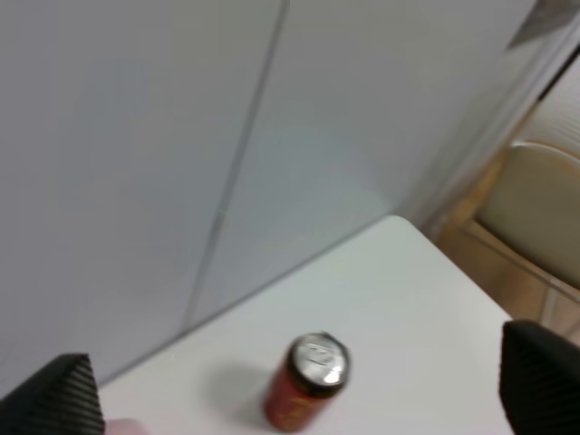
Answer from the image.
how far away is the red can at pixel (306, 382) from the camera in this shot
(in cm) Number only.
44
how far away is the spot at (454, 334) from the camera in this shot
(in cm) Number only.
71
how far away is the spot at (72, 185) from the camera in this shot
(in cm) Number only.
28
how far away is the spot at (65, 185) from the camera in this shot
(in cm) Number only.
28
